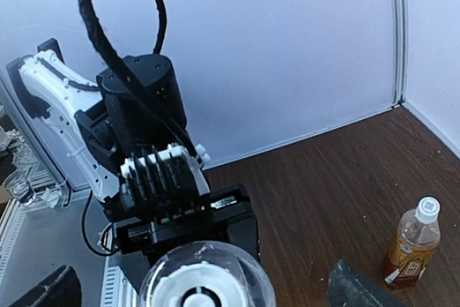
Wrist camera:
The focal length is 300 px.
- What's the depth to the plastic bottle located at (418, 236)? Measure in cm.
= 29
